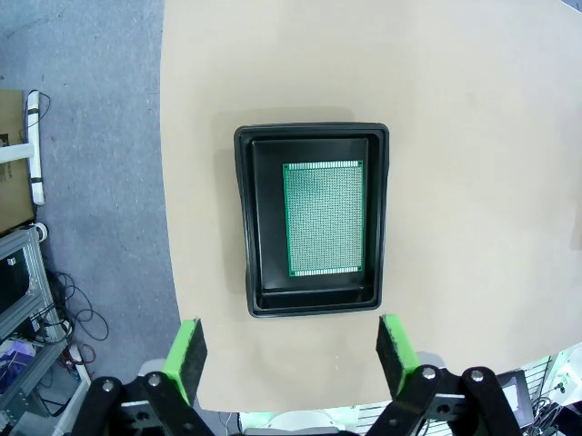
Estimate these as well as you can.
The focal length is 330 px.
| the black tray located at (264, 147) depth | 30 cm |
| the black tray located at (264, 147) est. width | 13 cm |
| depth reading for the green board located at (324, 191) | 32 cm |
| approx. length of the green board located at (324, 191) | 12 cm |
